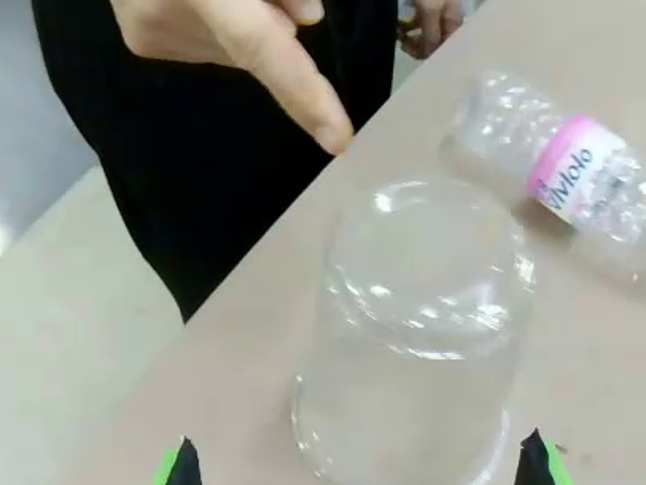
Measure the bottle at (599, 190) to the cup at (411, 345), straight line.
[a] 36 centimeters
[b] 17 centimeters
b
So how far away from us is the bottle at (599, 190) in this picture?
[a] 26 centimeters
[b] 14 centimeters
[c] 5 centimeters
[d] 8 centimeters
a
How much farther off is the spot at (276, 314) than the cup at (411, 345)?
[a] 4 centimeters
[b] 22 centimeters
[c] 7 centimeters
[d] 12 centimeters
d
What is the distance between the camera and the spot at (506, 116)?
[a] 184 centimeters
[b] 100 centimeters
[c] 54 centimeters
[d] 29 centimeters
d
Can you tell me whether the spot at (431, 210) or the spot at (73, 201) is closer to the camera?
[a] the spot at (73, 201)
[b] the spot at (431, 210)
b
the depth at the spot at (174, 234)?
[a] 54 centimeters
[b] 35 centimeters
a
